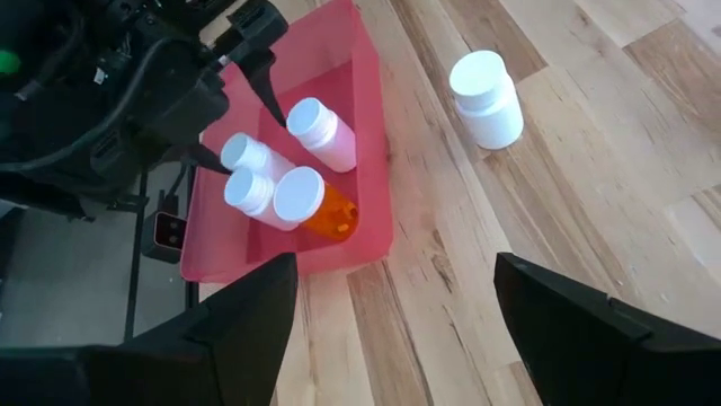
Operator: i need the depth for point (597, 371)
Robot: About 6.7 cm.
Operator: Which sits further from the lens, point (543, 296) or point (651, 220)?
Robot: Point (651, 220).
Operator: How far away does point (528, 133) sit from the point where this was shot?
Robot: About 27.9 cm.
Operator: Tell me how far it is between point (153, 104) and point (597, 371).
Robot: About 25.8 cm.
Operator: point (161, 129) further than 10 cm from cam
Return a boolean.
Robot: True
Operator: What is the depth value of point (300, 262)?
Robot: About 27.3 cm.
Operator: Depth to point (153, 104), please.
Robot: About 22.9 cm.
